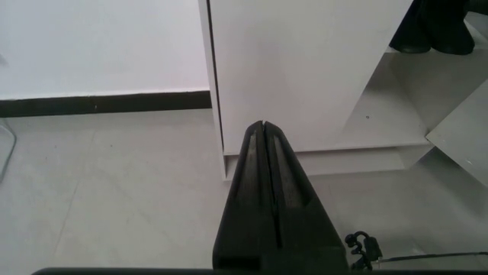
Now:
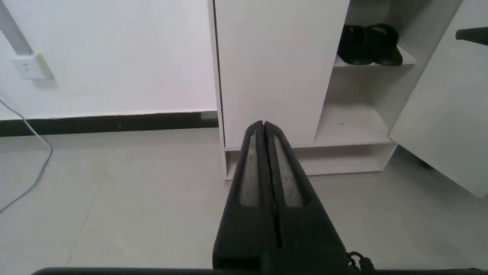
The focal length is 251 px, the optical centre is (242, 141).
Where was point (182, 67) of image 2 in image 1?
[167, 38]
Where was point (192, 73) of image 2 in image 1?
[181, 46]
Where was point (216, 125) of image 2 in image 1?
[212, 106]
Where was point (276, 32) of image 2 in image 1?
[306, 12]
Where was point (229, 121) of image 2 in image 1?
[229, 127]
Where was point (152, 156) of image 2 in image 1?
[137, 148]
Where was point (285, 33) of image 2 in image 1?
[320, 14]
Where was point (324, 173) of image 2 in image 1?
[340, 172]
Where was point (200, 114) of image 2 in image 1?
[192, 94]
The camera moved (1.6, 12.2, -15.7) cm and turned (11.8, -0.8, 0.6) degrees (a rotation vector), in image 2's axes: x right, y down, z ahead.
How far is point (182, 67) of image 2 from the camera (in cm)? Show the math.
Same point in image 1: (167, 38)
Lens distortion: small
Without the rotation = (167, 38) rotated by (-11.8, 0.8, -0.6) degrees = (174, 95)
Shift in y = 95 − 67 = 28 px
Pixels from centre = 95 − 141 = -46 px
Depth = (focal length × move down − pixels from centre × move ahead) / shift = (251 × 12.2 − (-46) × (-15.7)) / 28 = (3062.2 − 722.2) / 28 = 2340 / 28 = 83.6 cm
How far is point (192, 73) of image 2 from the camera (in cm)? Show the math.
Same point in image 1: (181, 46)
Lens distortion: small
Without the rotation = (181, 46) rotated by (-11.8, 0.8, -0.6) degrees = (187, 102)
Shift in y = 102 − 73 = 29 px
Pixels from centre = 102 − 141 = -39 px
Depth = (focal length × move down − pixels from centre × move ahead) / shift = (251 × 12.2 − (-39) × (-15.7)) / 29 = (3062.2 − 612.3) / 29 = 2449.9 / 29 = 84.5 cm
